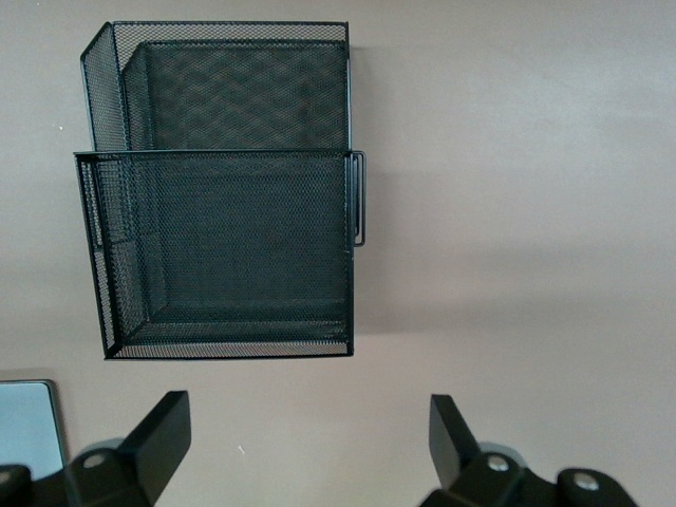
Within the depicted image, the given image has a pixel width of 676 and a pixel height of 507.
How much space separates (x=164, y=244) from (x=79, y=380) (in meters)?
0.24

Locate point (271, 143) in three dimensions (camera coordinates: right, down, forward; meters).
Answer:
(-0.086, -0.140, 0.510)

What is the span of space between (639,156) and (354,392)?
49.3 centimetres

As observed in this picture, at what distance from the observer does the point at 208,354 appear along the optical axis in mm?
404

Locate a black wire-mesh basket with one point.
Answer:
[222,242]

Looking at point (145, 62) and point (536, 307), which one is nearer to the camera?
point (145, 62)

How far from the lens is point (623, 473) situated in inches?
24.43

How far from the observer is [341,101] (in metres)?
0.50

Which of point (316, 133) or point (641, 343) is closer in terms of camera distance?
point (316, 133)

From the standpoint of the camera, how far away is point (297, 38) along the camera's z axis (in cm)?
48.4

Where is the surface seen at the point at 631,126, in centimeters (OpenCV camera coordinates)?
(37.0, -16.4, 51.6)

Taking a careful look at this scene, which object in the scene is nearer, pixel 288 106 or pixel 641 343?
pixel 288 106

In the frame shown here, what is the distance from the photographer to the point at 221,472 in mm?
605

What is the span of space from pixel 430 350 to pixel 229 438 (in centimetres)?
31.8

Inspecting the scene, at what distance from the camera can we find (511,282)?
55.5 cm

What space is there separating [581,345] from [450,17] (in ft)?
1.55

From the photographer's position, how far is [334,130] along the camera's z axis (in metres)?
0.51

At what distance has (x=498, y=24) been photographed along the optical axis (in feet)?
1.60
